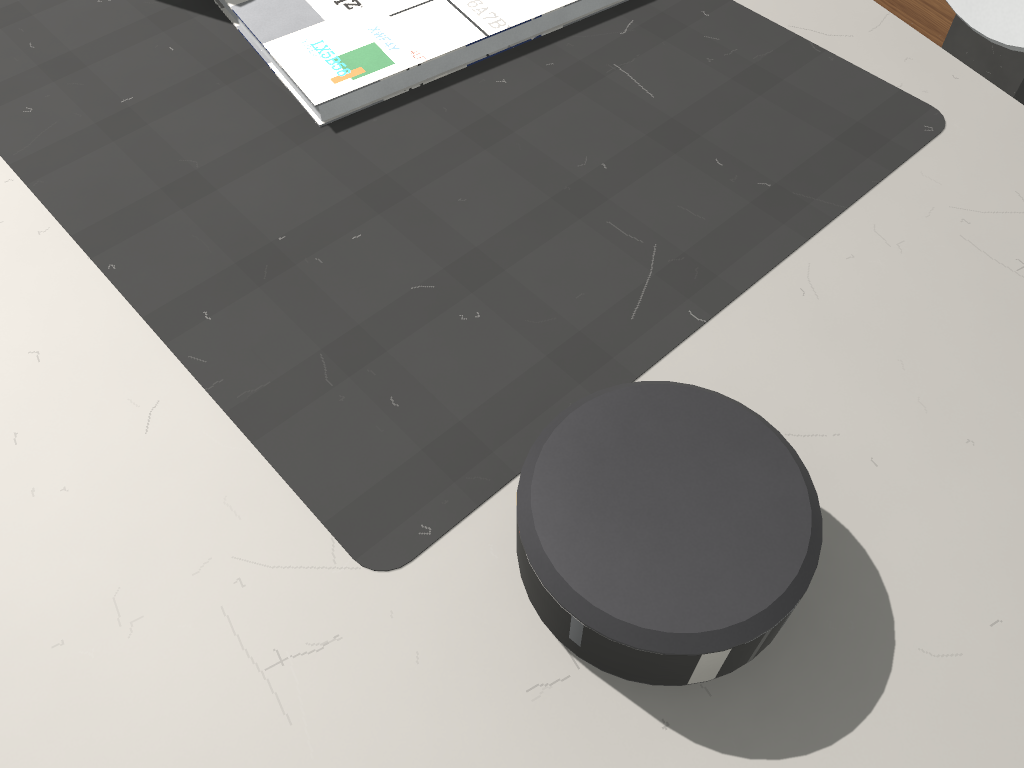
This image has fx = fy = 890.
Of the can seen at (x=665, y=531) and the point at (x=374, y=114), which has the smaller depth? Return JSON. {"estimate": "can seen at (x=665, y=531)"}
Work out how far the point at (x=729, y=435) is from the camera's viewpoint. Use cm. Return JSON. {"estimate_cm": 25.8}
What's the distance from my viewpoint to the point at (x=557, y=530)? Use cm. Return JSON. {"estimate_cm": 24.1}
